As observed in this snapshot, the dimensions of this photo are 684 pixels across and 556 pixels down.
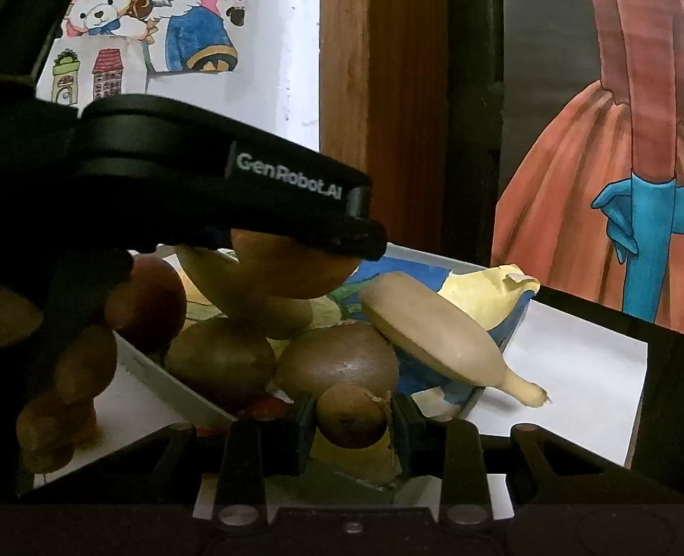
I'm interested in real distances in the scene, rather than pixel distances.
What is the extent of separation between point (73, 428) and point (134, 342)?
0.153 metres

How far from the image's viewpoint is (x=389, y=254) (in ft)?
1.264

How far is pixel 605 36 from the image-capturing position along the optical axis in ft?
1.275

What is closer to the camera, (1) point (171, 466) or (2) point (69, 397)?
(1) point (171, 466)

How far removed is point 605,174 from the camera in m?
0.466

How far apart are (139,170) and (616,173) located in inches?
23.64

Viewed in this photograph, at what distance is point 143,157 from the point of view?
0.233 ft

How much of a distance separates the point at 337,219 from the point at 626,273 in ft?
1.879

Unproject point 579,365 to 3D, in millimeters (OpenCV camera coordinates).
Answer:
(179, 63, 249)

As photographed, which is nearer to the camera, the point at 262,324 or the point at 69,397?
the point at 69,397

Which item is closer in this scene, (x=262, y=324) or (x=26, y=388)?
(x=26, y=388)

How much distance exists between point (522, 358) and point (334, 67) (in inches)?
16.41

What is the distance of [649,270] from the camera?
454 mm

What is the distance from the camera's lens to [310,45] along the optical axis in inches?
18.86

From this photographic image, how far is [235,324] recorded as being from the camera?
7.95 inches

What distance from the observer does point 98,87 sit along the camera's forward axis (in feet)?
1.082

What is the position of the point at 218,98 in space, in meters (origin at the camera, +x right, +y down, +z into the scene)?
(-0.160, -0.235, 0.453)

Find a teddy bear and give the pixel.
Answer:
(100, 11)
